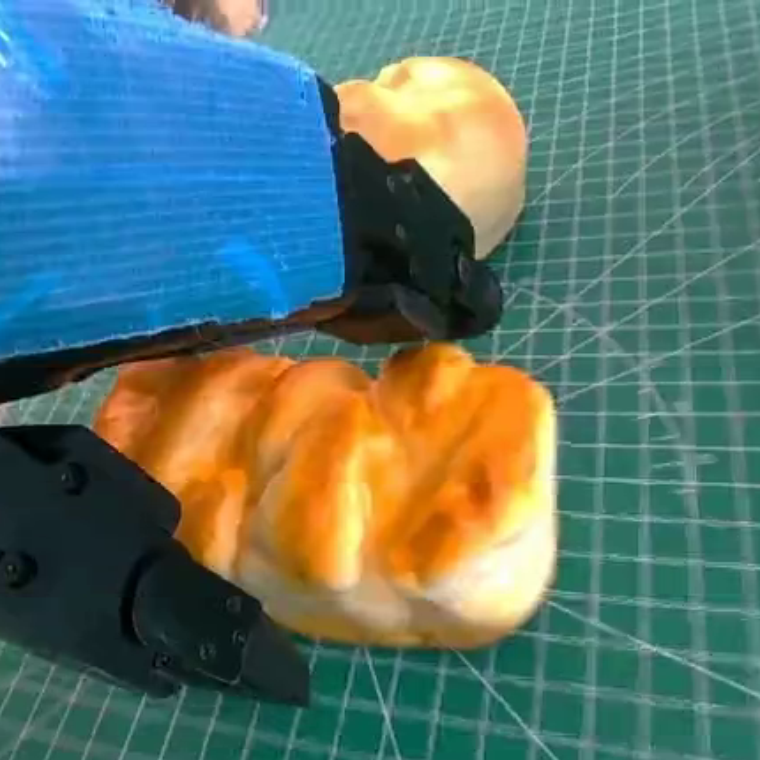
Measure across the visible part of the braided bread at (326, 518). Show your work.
Actual size ≈ 5.9 cm
Edge pixels: (326, 357), (326, 640)
Size in the image = 640 - 357 = 283 px
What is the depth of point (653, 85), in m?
0.247
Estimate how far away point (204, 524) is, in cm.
13.7
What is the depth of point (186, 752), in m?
0.149
